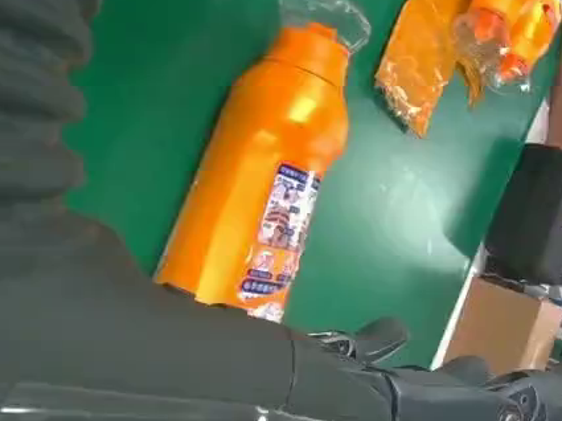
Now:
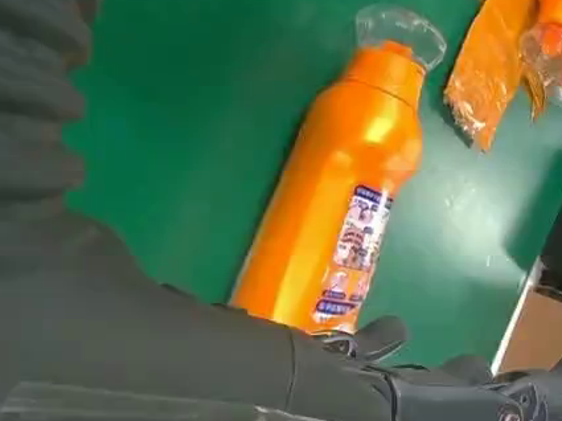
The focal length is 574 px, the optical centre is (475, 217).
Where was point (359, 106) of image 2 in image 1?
[282, 85]
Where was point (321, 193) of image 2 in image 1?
[245, 172]
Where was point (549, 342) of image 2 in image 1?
[497, 331]
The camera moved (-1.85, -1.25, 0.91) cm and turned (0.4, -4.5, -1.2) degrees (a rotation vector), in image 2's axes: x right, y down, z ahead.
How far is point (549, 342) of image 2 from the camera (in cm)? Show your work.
Match in image 1: (497, 331)
Lens distortion: small
Without the rotation = (497, 331) rotated by (-0.4, 4.5, 1.2) degrees = (540, 337)
Shift in x = 540 − 549 = -9 px, too small to triangulate
Depth ≈ 90.3 cm
